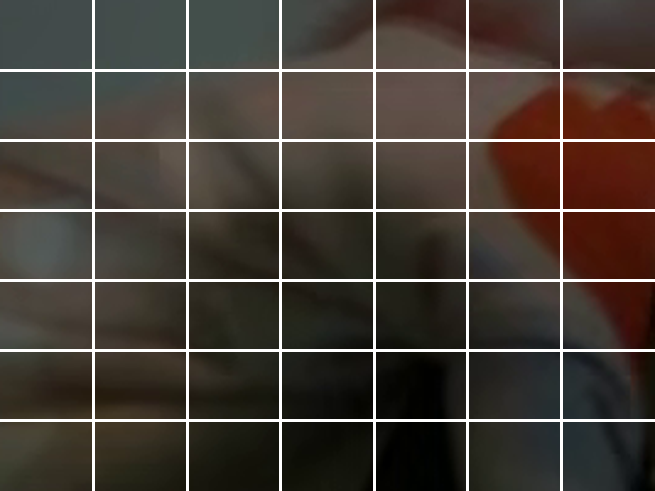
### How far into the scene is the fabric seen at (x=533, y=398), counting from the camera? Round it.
7 centimetres

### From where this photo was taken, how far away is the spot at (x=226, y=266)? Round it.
11 centimetres

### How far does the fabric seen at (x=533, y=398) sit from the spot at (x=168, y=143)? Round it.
5 centimetres

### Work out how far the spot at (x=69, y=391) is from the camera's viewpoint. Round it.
11 centimetres

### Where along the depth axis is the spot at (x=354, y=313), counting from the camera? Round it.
9 centimetres

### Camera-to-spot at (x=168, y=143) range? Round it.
11 centimetres

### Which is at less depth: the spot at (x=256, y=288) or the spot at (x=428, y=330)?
The spot at (x=428, y=330)

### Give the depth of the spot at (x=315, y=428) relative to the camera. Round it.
10 centimetres

